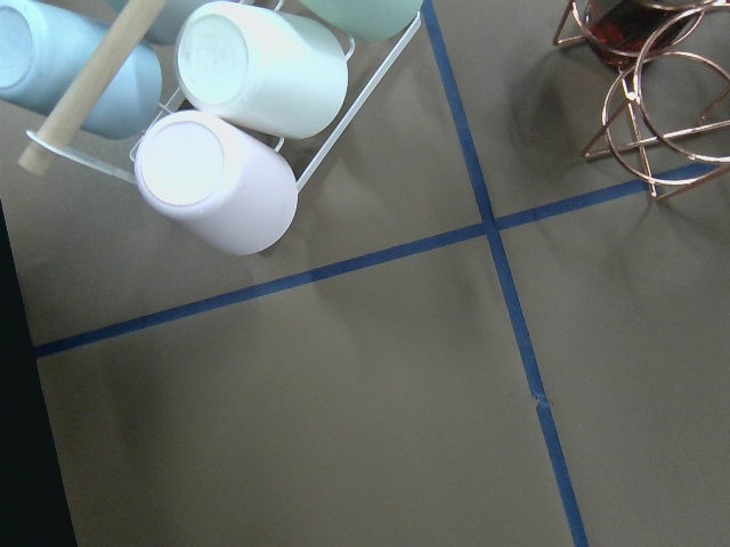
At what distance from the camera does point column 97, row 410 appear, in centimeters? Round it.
44 centimeters

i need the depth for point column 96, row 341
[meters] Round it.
0.44 meters

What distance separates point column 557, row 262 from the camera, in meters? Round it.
0.40 meters

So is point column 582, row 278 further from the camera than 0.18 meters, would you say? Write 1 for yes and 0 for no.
1

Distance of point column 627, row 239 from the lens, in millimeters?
390 millimeters

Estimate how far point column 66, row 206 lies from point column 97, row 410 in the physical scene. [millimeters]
176 millimeters

